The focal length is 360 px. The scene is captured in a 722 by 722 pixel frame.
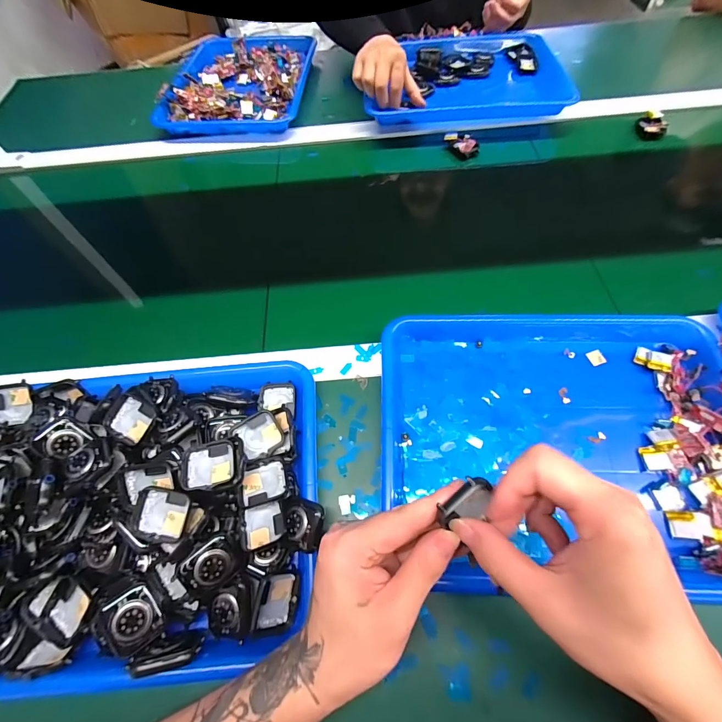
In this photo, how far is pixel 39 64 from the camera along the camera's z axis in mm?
1372

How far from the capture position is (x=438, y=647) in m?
0.275

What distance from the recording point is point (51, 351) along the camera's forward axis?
723 mm

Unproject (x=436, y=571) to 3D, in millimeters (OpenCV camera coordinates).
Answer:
(43, 119, 201)

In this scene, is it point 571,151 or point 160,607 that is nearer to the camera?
point 160,607

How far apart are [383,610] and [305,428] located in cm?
17.0

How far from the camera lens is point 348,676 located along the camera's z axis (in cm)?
19.4

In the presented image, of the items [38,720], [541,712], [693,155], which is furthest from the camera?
[693,155]

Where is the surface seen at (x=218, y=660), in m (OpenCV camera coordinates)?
(-0.109, 0.229, 0.271)

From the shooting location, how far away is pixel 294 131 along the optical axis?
58.9 cm

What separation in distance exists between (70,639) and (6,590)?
6.3cm

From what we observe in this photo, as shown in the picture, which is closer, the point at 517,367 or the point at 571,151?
the point at 517,367

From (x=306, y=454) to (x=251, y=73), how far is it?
2.418 feet

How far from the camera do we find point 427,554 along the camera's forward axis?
202 millimetres

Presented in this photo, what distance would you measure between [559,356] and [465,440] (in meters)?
0.144

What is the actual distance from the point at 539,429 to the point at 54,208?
0.900m

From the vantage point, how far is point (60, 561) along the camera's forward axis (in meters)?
0.277

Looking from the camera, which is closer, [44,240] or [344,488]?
[344,488]

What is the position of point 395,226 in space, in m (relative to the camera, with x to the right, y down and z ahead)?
(0.105, -0.413, 1.088)

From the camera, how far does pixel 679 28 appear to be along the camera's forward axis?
2.479 ft

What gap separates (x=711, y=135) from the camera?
970 mm

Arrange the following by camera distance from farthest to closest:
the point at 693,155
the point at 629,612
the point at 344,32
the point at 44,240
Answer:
the point at 693,155
the point at 44,240
the point at 344,32
the point at 629,612

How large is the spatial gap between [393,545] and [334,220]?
1.029 meters
